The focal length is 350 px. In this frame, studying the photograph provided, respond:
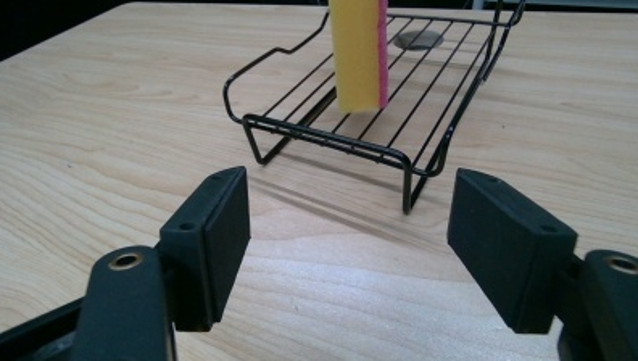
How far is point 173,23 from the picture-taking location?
506mm

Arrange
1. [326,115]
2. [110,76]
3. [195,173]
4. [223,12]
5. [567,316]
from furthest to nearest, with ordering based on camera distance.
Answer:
[223,12] → [110,76] → [326,115] → [195,173] → [567,316]

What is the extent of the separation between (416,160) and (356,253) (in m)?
0.080

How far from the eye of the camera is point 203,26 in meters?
0.477

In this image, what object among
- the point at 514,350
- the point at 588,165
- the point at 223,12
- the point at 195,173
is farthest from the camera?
the point at 223,12

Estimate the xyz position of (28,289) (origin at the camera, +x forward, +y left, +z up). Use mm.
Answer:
(203, 168, -63)

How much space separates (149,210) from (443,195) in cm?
19.0

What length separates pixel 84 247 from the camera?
219mm

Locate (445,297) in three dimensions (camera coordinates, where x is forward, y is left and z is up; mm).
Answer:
(164, -60, -55)

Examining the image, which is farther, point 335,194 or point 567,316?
point 335,194

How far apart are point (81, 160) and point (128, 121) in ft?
0.178

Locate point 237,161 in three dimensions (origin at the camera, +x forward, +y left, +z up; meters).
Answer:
(0.257, 0.059, 0.014)

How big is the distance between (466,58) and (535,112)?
0.095 m

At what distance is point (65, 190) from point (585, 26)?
18.78 inches

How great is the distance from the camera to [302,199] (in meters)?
0.222

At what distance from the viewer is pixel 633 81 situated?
10.22 inches

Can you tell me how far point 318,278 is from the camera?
0.181m

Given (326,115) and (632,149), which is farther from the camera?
(326,115)

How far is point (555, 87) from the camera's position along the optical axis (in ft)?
0.875

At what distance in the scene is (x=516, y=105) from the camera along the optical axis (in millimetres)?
258

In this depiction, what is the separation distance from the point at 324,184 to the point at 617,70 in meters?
0.253

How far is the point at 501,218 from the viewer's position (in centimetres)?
7.8
